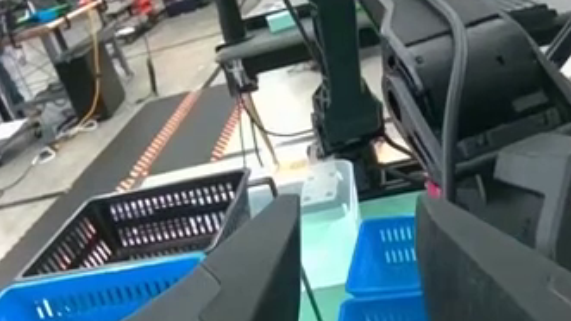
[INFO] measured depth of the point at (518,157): 0.223 meters
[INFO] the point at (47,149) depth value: 4.121 meters
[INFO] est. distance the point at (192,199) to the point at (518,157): 0.304 meters
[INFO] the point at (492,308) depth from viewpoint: 0.072 meters
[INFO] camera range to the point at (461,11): 0.285 meters
